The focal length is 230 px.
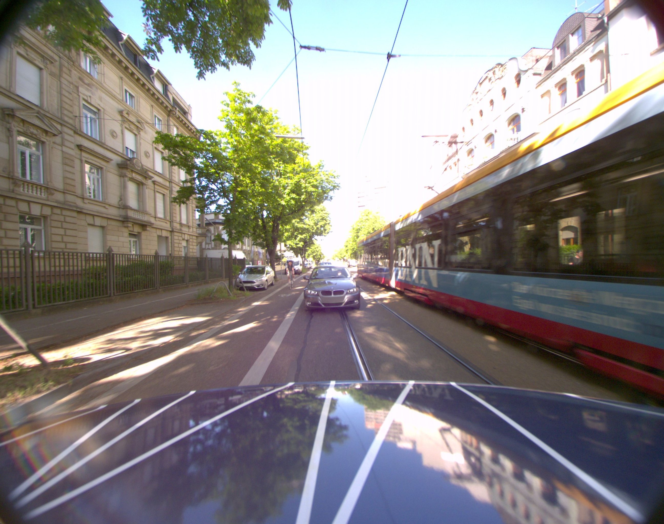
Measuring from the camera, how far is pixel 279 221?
60.7ft

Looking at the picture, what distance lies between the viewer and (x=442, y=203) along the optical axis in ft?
19.5

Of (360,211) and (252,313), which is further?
(360,211)

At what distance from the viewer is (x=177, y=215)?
2290 cm

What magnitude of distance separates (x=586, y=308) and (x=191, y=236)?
2888cm

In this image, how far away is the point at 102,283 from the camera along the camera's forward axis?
904cm

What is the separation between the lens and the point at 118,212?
16.4 metres

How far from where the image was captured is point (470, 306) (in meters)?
4.74

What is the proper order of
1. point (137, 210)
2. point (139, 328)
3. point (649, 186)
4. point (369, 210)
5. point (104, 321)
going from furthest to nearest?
point (369, 210) > point (137, 210) > point (104, 321) > point (139, 328) > point (649, 186)

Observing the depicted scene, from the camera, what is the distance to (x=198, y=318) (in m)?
7.60

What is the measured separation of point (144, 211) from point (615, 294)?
80.1 feet

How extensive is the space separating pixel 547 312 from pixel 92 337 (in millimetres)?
8839

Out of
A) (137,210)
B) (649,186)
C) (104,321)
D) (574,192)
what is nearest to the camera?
(574,192)

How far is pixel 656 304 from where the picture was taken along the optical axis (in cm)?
208

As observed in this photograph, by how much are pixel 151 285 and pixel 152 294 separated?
2.65 ft

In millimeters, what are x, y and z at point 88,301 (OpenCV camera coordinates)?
(-10313, 1570, 9826)

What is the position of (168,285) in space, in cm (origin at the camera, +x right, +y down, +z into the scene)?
(-940, 122, 1330)

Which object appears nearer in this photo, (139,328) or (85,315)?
(139,328)

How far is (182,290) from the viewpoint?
13605 mm

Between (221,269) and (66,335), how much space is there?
1422 centimetres

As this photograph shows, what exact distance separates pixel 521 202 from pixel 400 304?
554 cm

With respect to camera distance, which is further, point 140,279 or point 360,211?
point 360,211

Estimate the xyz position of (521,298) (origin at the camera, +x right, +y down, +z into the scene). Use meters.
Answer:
(2.82, 0.51, 3.49)
